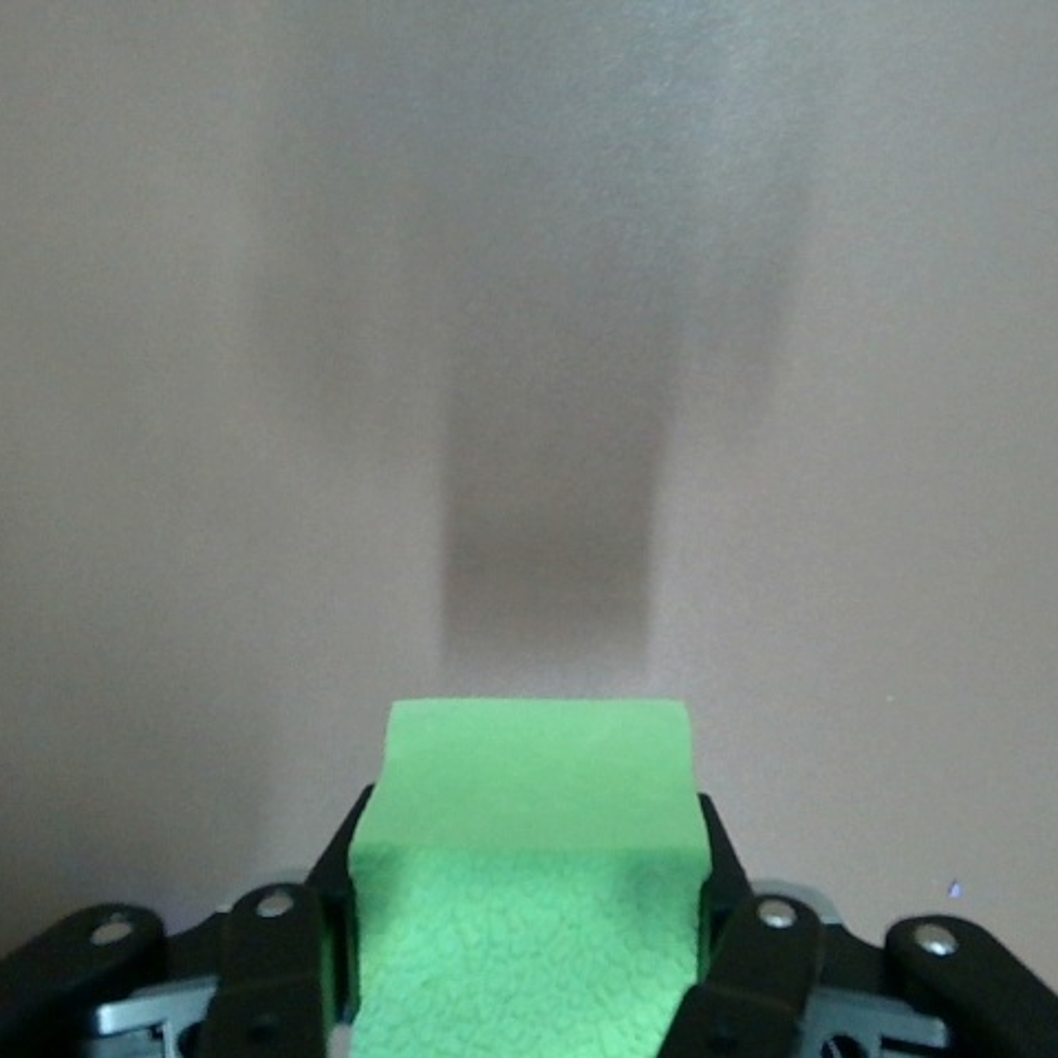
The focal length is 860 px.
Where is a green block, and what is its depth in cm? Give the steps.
Position in the image: (530, 847)
Edges: (355, 878), (704, 878)
Size in pixels = 704 - 355 = 349 px
True size ≈ 5.2 cm
Depth = focal length * true size / size in pixels = 860 * 5.2 / 349 = 12.8 cm
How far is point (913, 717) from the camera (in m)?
0.268
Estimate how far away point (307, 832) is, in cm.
27.1
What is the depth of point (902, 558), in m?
0.257
